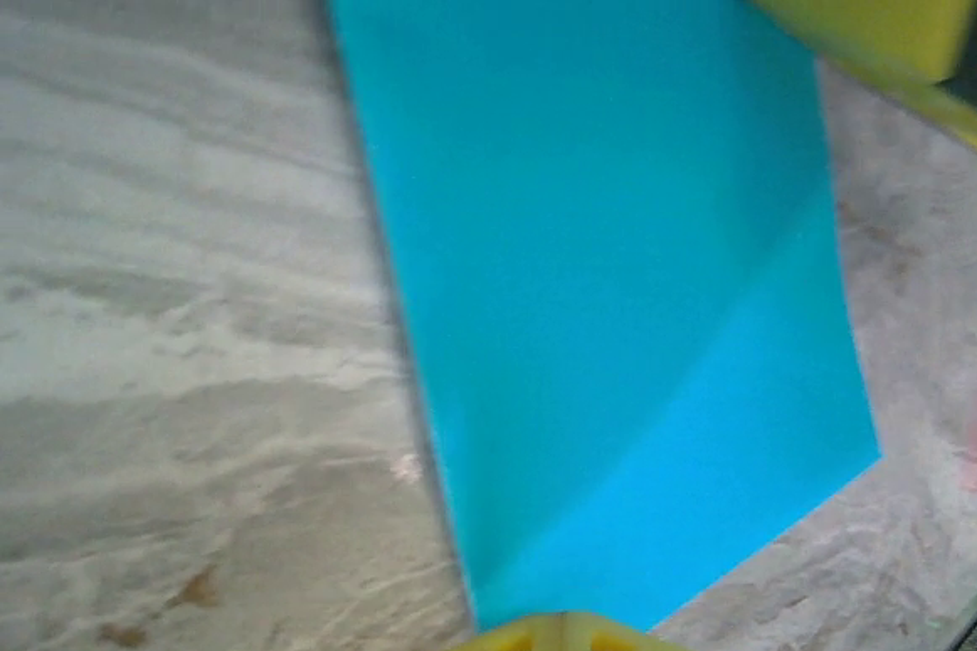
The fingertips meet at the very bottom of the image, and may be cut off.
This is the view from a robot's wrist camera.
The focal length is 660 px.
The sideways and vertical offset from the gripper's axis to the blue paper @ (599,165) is 0.6 cm to the right and 6.2 cm up.
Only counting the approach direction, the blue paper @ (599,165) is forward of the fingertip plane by 1 inch.
